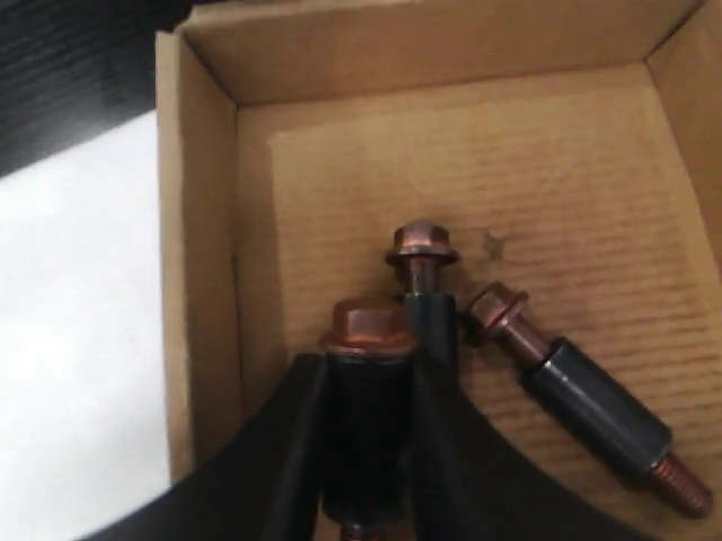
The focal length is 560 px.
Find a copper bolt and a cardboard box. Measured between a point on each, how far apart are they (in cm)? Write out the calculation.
Copper bolt: pixel (422, 250), depth ≈ 14.8 cm
Cardboard box: pixel (555, 126), depth ≈ 17.8 cm
Offset in the image plane ≈ 6.0 cm
Depth offset = 17.8 − 14.8 = 3.0 cm
Distance = √(offset in the image plane² + depth offset²) = √(6.0² + 3.0²) = 6.7 cm
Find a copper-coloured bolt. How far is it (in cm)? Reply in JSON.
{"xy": [369, 327], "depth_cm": 10.8}
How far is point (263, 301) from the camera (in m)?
0.16
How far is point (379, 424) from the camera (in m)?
0.11
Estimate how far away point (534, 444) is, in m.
0.15
